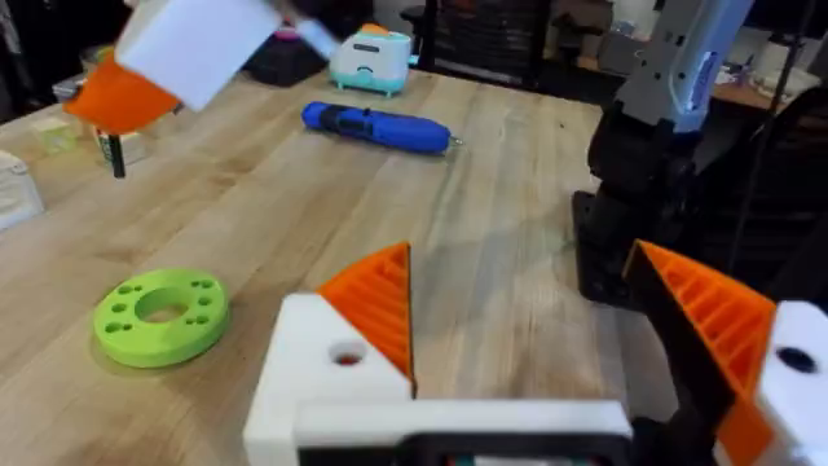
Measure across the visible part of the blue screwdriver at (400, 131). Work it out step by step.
Real size ≈ 22.8 cm
Edges: (301, 115), (459, 141)
Apparent size = √((459 − 301)² + (141 − 115)²) = 160 px
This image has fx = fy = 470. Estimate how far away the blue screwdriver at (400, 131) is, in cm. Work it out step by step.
Depth = focal length × real size / apparent size = 470 × 22.8 / 160 = 67.0 cm
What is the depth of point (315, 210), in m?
0.504
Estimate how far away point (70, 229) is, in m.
0.432
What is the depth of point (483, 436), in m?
0.087
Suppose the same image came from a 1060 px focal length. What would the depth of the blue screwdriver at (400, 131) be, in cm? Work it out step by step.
Depth = focal length × real size / apparent size = 1060 × 22.8 / 160 = 151.1 cm
